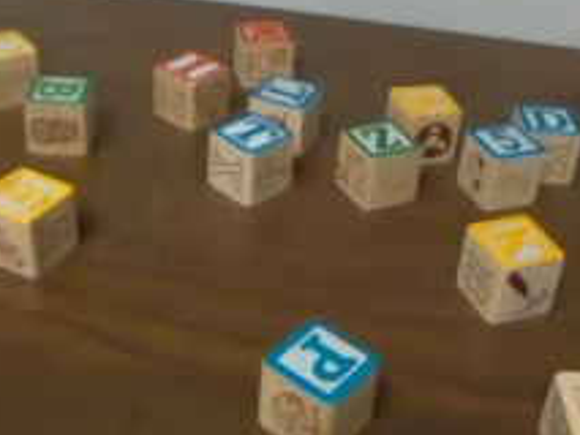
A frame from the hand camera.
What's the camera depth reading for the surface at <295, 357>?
~0.303 metres
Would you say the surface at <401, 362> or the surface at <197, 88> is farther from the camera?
the surface at <197, 88>
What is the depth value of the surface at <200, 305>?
~0.365 metres
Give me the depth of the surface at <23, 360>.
~0.335 metres
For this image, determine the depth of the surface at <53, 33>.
~0.560 metres
